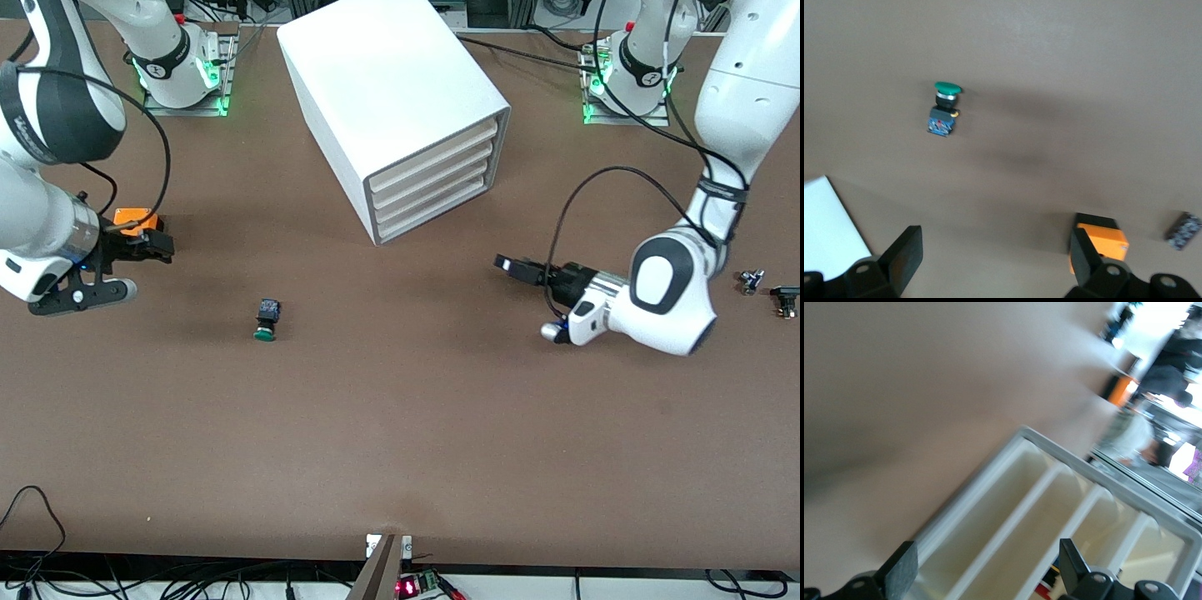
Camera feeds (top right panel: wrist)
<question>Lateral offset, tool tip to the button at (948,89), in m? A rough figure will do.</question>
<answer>0.09 metres to the left</answer>
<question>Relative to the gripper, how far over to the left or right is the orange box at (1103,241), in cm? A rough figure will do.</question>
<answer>15 centimetres to the right</answer>
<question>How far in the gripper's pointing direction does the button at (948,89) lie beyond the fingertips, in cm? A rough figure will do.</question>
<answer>22 centimetres</answer>
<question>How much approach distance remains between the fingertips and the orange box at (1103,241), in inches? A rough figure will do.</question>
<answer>8 inches</answer>
